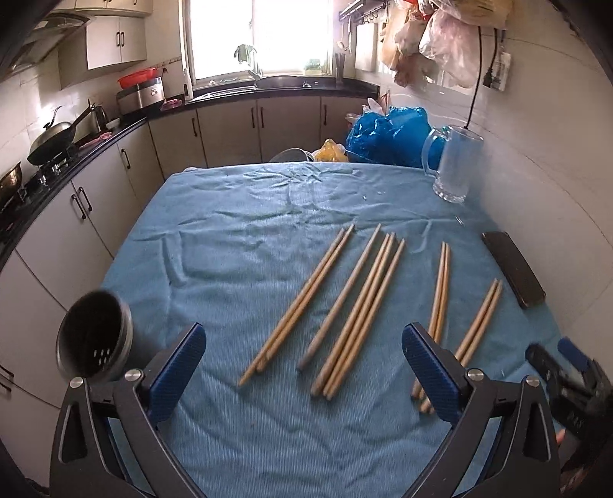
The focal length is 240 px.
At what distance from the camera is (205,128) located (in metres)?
1.163

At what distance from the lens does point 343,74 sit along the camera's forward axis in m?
1.322

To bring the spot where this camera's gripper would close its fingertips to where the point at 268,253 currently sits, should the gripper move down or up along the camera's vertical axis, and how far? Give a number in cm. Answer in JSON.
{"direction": "up", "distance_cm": 3.9}

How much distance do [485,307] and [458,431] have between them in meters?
0.270

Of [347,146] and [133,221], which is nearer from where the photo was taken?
[347,146]

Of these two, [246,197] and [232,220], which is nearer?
[232,220]

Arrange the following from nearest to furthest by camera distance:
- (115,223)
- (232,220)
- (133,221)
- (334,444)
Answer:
1. (334,444)
2. (232,220)
3. (115,223)
4. (133,221)

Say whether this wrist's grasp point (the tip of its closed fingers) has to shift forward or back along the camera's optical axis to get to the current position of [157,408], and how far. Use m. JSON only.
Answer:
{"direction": "back", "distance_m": 0.072}

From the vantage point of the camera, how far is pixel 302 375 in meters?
0.193

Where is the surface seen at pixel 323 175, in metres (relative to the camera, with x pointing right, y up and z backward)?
(0.039, 0.160, -0.447)

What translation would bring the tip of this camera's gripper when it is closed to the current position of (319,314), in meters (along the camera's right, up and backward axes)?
(0.016, -0.026, -0.109)

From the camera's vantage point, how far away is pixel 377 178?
448 millimetres

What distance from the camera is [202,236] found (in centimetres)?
31.8

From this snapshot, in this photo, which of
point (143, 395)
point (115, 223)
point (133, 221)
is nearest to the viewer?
point (143, 395)

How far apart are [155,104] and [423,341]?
5.532 ft

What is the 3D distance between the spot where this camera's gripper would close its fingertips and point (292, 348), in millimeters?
98

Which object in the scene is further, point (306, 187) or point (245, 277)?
point (306, 187)

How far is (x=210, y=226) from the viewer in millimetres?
333

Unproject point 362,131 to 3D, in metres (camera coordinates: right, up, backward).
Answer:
(0.196, 0.422, -0.700)

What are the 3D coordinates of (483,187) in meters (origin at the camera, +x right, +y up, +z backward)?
(0.493, 0.189, -0.491)

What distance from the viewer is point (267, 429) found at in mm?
157

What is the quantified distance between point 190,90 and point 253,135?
2.143 feet

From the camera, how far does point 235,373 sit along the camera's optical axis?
19.1 cm

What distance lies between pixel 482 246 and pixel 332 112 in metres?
1.180

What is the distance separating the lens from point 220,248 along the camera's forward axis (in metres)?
0.302

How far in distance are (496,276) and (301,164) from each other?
42.9cm

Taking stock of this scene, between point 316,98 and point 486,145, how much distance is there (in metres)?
0.984
